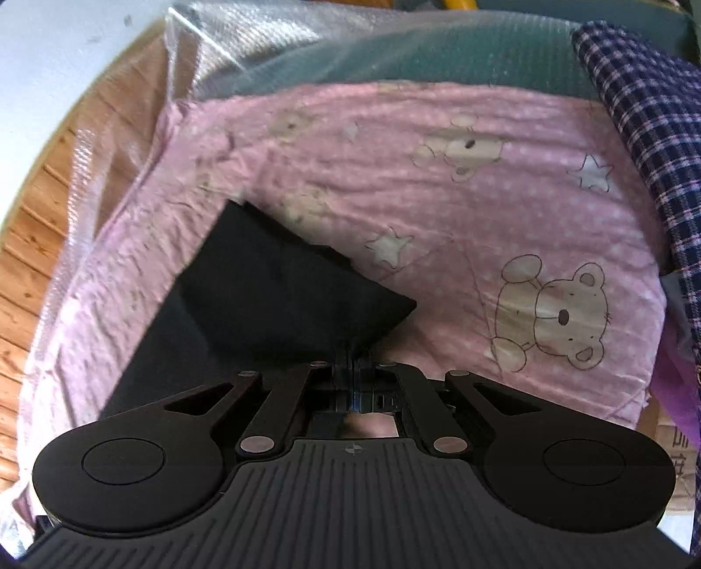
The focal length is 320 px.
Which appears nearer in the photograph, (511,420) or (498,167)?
(511,420)

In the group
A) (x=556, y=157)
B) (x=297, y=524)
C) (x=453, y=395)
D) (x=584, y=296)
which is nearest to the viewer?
(x=297, y=524)

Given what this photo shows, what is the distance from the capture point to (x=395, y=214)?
0.209 meters

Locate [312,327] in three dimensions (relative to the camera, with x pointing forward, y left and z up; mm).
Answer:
(190, 28, -32)

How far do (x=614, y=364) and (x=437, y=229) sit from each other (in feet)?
0.415

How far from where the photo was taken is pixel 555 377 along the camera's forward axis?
12.6 cm

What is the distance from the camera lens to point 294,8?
0.465 m

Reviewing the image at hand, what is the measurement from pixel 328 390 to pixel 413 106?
24.4 centimetres

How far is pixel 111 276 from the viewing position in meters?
0.439

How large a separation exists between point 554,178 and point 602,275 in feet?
0.225

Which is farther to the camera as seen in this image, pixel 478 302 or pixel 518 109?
pixel 518 109

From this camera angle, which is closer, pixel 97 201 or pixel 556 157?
pixel 556 157

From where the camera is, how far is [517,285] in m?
0.154

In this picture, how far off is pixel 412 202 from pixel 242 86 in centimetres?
46.4

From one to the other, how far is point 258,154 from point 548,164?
285 mm

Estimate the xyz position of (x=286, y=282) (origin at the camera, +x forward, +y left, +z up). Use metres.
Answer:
(0.219, 0.051, -0.007)

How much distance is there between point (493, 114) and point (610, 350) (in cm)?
18.3

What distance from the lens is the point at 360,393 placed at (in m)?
0.098

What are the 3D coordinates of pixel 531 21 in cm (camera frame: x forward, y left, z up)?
(26.1, -20.5, 30.1)

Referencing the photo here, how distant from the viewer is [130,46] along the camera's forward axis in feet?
1.367

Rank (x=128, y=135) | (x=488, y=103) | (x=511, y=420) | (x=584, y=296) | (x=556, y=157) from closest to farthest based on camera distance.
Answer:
(x=511, y=420), (x=584, y=296), (x=556, y=157), (x=488, y=103), (x=128, y=135)

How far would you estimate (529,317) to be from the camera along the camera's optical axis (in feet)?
0.473

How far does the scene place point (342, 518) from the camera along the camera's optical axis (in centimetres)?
3.7
